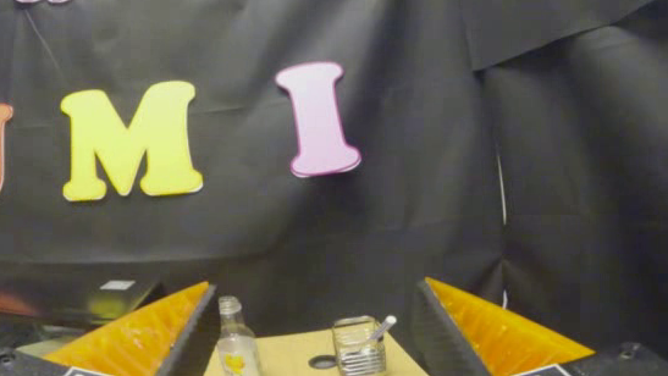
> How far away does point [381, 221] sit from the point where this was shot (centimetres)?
Around 94.7 centimetres.
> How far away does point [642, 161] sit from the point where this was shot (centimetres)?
Around 54.4 centimetres.
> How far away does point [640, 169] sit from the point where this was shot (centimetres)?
Around 55.2 centimetres.
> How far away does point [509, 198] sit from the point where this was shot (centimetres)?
Around 93.4 centimetres.
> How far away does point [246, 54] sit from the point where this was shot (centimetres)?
Around 88.4 centimetres.
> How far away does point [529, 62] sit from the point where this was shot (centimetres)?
Around 77.3 centimetres.
